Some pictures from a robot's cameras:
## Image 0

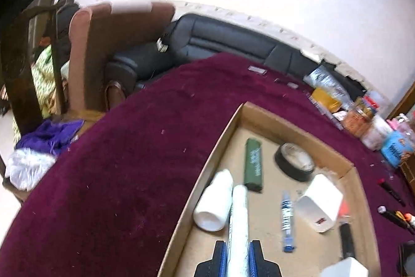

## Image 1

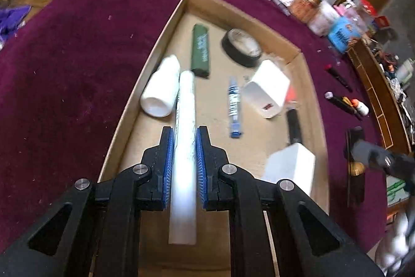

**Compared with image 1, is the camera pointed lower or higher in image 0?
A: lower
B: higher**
B

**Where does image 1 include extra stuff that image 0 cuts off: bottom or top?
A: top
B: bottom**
B

